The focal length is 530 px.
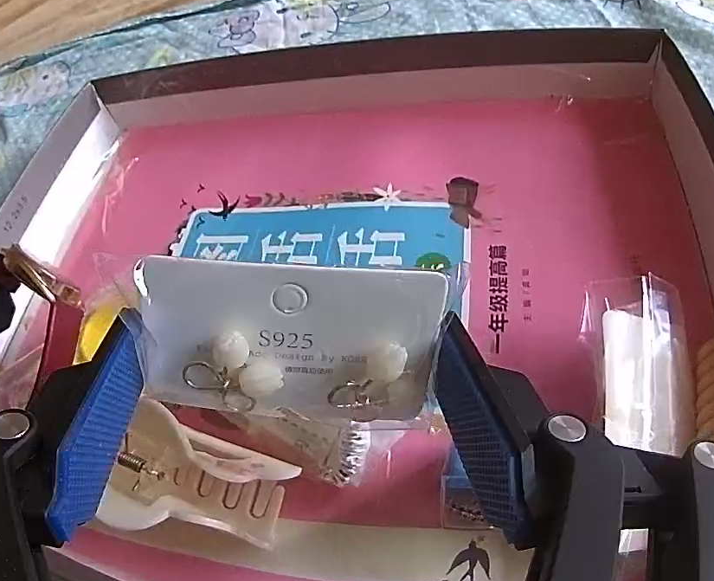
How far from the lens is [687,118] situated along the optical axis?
0.178 meters

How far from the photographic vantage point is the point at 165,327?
0.349 ft

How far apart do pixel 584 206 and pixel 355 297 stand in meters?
0.131

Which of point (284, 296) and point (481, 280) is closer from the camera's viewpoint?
point (284, 296)

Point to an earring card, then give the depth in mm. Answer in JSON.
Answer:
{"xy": [293, 339], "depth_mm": 105}

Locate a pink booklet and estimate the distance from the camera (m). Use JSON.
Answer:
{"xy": [552, 175], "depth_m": 0.205}

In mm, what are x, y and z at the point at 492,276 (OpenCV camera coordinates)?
(48, -4, 185)

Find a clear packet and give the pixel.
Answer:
(633, 346)

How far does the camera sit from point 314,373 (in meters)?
0.107

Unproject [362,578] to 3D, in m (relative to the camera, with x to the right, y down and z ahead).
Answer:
(0.004, 0.086, 0.142)

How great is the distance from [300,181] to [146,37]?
21.3 cm

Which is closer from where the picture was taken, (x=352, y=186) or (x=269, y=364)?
(x=269, y=364)

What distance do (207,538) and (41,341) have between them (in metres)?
0.122

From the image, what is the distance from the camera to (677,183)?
0.189m

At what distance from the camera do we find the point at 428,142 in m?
0.226

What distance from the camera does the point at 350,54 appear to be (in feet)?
0.738

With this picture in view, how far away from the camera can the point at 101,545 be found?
155 mm

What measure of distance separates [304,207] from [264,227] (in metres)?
0.019

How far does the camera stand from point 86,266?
0.747ft
